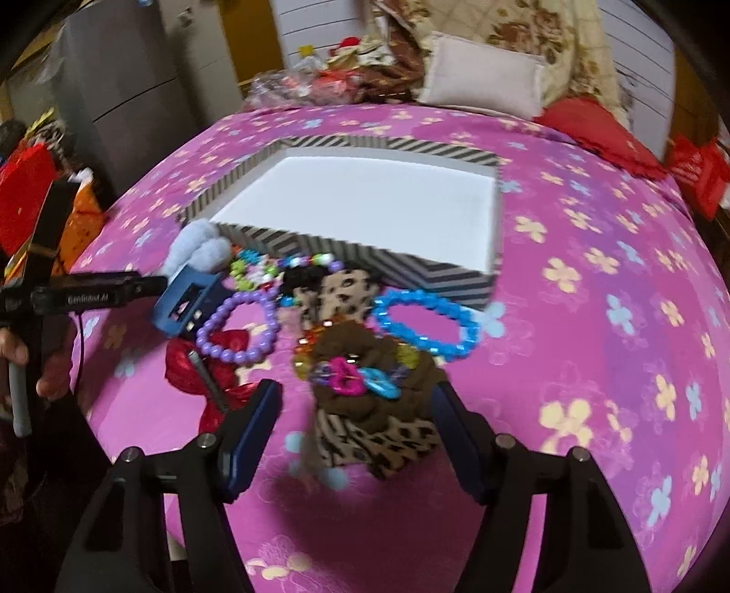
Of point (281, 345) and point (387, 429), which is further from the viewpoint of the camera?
point (281, 345)

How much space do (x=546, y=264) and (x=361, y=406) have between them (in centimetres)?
20.5

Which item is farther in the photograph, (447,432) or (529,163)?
(529,163)

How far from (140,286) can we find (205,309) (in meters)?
0.07

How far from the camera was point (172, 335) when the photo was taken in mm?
180

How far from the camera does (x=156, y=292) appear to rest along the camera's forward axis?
0.20 meters

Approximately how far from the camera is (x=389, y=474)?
0.374 ft

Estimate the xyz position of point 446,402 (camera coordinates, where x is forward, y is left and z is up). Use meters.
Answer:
(0.094, -0.034, -0.033)

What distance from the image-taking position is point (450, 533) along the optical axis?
106mm

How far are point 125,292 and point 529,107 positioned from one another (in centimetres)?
101.7

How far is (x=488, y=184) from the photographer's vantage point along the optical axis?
11.15 inches

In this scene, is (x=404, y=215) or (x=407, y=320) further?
(x=404, y=215)

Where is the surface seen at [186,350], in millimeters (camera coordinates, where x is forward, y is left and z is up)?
(174, 119, -27)

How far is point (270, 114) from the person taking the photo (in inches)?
28.13

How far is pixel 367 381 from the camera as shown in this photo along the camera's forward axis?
0.433 ft

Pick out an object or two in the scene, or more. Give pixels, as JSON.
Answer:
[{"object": "grey cabinet", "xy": [123, 82]}, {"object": "red cushion", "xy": [589, 128]}]

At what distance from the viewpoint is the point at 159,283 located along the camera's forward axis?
0.21m
